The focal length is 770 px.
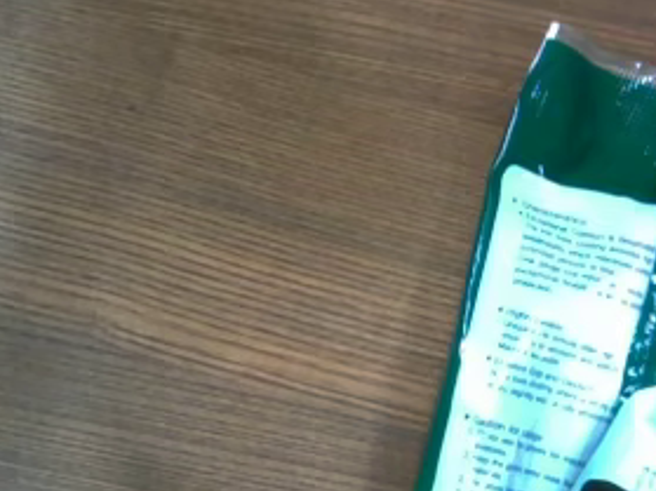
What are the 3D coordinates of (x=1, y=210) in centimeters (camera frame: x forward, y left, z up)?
(22.6, 10.3, 1.1)

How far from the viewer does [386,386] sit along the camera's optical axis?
0.821ft

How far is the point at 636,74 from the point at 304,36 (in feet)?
0.364

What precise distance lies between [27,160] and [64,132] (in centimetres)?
1.5

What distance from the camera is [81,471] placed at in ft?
0.737

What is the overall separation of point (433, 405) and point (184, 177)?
10.7cm

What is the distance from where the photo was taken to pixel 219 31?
0.818 ft

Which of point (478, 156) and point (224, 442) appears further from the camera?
point (478, 156)

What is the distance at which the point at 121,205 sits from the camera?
0.236 m

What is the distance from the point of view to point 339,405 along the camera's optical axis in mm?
246

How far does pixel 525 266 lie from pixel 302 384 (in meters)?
0.077

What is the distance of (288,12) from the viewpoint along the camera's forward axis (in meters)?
0.256

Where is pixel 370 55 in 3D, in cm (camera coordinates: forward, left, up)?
(26.1, -1.2, 6.3)

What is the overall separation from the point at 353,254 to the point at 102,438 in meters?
0.099

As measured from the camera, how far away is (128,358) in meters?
0.231

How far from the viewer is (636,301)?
0.256 m

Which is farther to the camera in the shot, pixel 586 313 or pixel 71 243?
pixel 586 313

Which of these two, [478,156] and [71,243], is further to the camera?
[478,156]

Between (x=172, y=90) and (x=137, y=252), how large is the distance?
0.177 feet

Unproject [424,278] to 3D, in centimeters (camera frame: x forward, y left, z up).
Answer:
(25.7, -2.9, -1.1)

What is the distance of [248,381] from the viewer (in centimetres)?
24.0
